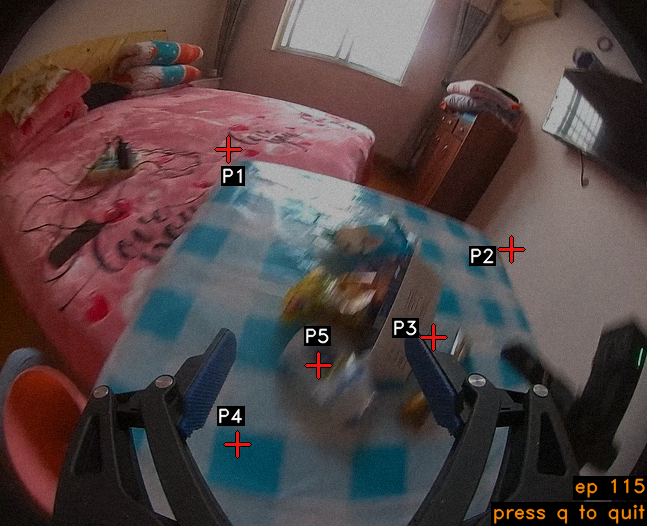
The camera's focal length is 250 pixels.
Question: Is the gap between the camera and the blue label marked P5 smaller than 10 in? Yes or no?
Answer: Yes

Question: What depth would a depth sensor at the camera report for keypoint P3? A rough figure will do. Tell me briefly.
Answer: The depth of keypoint P3 is 11 in.

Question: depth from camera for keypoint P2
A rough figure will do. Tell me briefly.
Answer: The depth of keypoint P2 is 37 in.

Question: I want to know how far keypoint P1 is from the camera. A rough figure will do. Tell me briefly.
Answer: The distance between the lens and keypoint P1 is 27 in.

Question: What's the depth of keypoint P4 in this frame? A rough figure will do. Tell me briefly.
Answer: The camera is separated from keypoint P4 by 6 in.

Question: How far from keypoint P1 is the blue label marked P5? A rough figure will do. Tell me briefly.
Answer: The distance from the blue label marked P5 to keypoint P1 is 28 in.

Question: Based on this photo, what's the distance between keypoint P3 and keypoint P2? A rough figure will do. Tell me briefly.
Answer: The distance of keypoint P3 from keypoint P2 is about 41 in.

